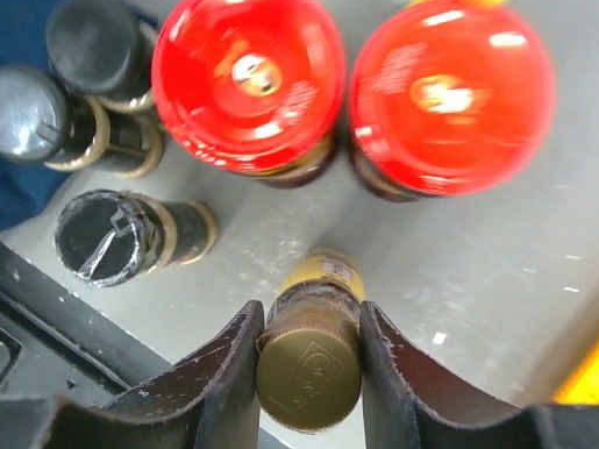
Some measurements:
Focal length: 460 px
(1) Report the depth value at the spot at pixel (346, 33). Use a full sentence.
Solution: The spot at pixel (346, 33) has a depth from the camera of 286mm.
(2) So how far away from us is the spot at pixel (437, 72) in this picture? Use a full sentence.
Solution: Judging by eye, the spot at pixel (437, 72) is 152mm from the camera.
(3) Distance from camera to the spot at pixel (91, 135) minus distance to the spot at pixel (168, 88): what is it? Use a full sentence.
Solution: The front-to-back separation from the spot at pixel (168, 88) back to the spot at pixel (91, 135) is 58mm.
